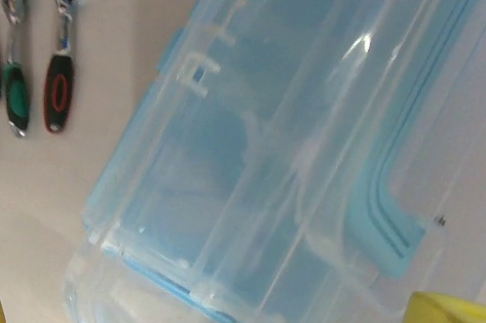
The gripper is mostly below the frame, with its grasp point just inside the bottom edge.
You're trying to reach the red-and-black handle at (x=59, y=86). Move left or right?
left
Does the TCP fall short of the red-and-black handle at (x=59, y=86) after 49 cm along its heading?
no
